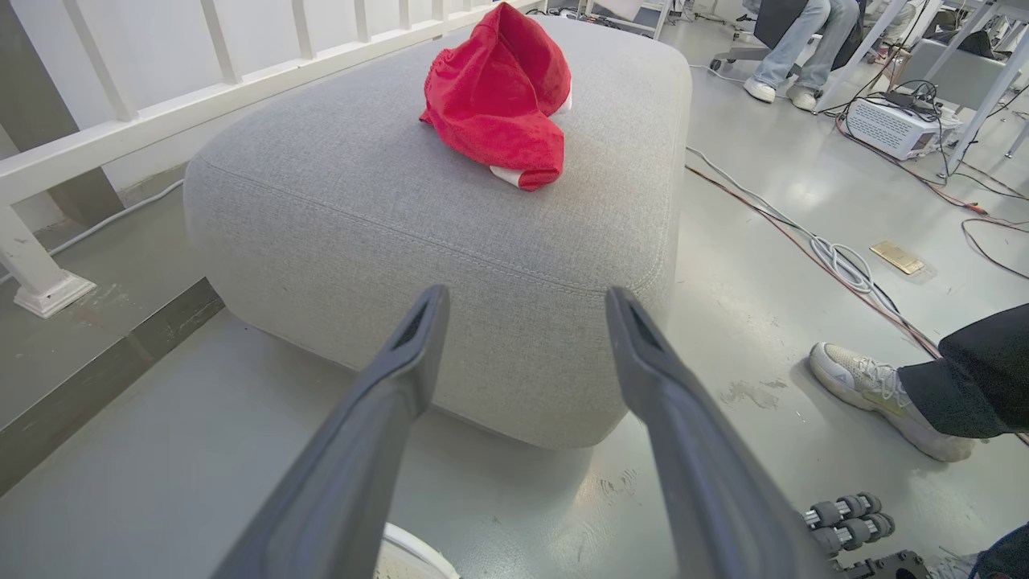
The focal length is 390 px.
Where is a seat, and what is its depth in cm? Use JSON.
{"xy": [362, 209], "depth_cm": 35.9}
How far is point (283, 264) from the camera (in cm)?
39.0
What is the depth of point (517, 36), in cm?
36.0
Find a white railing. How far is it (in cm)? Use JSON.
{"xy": [120, 129], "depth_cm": 52.8}
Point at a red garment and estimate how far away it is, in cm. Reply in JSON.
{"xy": [498, 105], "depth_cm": 37.1}
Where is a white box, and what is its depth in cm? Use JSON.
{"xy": [891, 125], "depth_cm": 170.8}
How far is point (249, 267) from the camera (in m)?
0.412
